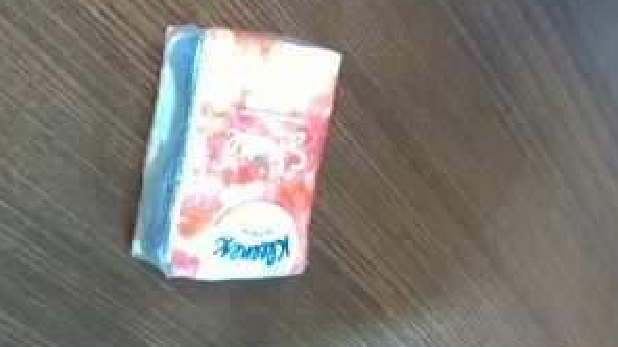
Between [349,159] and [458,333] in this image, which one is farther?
[458,333]

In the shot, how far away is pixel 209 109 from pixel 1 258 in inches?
2.93

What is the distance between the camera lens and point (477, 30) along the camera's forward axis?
29.5 cm

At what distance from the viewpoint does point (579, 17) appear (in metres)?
0.338

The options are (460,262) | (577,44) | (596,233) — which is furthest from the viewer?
(596,233)

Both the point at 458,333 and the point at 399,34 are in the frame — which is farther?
the point at 458,333

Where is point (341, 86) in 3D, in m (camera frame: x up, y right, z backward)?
(0.032, 0.011, -0.255)

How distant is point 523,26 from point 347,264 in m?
0.134

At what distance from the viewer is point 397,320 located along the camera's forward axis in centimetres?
29.9

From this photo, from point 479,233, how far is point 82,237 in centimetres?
18.9

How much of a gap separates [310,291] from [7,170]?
0.127 meters

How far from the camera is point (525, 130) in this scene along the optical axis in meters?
0.329

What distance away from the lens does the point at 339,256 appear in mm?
271

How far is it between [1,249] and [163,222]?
0.157ft

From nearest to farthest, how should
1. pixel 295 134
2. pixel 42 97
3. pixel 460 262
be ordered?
pixel 42 97 < pixel 295 134 < pixel 460 262

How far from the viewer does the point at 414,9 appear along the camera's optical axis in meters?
0.271

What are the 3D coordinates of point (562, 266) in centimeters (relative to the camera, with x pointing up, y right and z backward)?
(-4.7, 12.9, -37.1)

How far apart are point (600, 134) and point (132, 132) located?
26.0 centimetres

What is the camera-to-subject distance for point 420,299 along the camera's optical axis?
306 mm

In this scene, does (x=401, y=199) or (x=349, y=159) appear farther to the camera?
(x=401, y=199)

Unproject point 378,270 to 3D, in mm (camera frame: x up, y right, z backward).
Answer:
(-40, 27, -286)

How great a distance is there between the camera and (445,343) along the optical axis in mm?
323

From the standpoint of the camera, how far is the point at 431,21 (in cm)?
27.8
